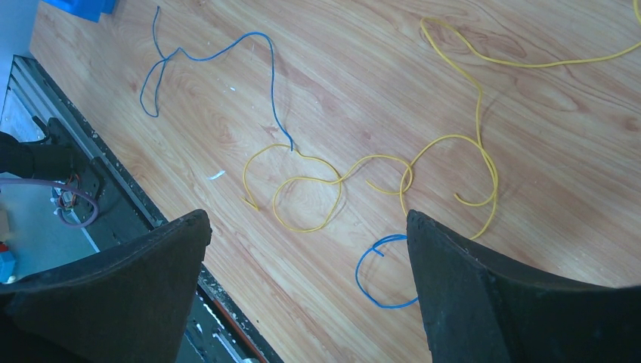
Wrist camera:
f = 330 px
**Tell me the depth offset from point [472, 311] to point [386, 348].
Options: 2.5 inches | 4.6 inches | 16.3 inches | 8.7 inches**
8.7 inches

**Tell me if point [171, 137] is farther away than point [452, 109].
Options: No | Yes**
Yes

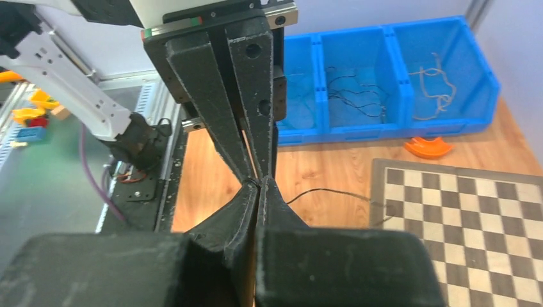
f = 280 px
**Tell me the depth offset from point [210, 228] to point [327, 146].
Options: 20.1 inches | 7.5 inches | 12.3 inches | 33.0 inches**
20.1 inches

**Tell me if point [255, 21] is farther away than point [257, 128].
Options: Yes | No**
No

